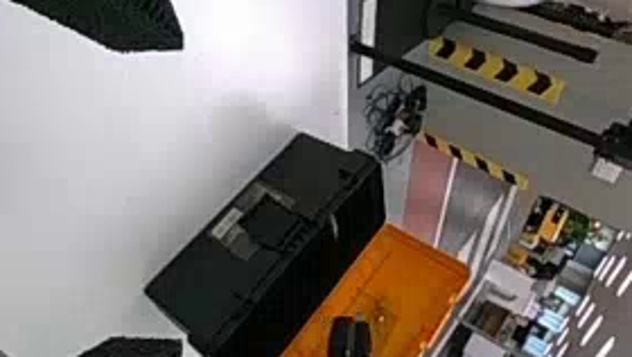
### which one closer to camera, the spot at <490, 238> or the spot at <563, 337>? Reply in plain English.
Looking at the spot at <490, 238> and the spot at <563, 337>, the camera sits closer to the spot at <490, 238>.

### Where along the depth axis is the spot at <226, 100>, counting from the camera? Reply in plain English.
In this image, the depth of the spot at <226, 100> is roughly 63.8 centimeters.

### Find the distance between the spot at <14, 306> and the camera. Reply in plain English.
Seen from the camera, the spot at <14, 306> lies at a depth of 52.3 centimeters.

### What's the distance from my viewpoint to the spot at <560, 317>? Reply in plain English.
The camera is separated from the spot at <560, 317> by 1084.7 centimeters.

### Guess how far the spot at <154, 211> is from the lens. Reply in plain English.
From the lens, the spot at <154, 211> is about 61.9 centimeters away.

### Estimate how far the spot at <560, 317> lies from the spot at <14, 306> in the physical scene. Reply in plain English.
The distance from the spot at <14, 306> to the spot at <560, 317> is 1237.3 centimeters.

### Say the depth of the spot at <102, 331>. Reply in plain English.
Measured from the camera, the spot at <102, 331> is 63.6 centimeters away.

